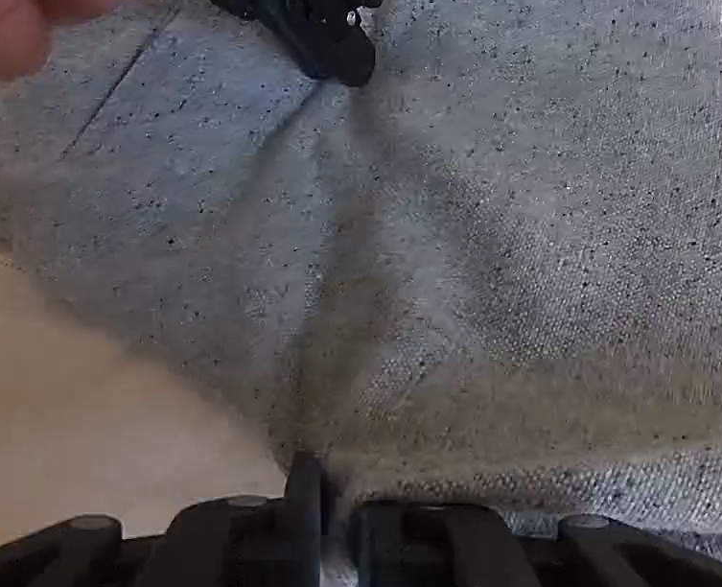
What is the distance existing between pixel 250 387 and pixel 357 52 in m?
0.111

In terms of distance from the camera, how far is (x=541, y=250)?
0.182m

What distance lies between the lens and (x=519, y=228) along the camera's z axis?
0.186 m

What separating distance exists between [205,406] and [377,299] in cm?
5.6

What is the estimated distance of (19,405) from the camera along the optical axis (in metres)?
0.215

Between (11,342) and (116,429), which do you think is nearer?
(116,429)

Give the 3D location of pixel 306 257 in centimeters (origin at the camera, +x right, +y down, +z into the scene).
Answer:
(-1.5, -1.0, 20.4)

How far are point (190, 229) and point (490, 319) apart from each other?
0.102m

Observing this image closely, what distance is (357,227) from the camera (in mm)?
198

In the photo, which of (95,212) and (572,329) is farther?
(95,212)

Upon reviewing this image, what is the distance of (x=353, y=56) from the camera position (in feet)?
0.730

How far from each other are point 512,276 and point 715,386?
6.0cm

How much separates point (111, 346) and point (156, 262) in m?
0.031

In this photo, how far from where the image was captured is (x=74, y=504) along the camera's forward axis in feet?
0.612

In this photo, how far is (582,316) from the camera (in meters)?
0.171

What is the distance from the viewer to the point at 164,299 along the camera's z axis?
0.705 ft

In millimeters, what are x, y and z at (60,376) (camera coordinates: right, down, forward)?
(-95, 26, 214)

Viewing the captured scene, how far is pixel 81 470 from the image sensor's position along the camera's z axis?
19.2 centimetres

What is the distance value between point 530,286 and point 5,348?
0.578ft

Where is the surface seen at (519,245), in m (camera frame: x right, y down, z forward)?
(0.041, -0.013, 0.185)
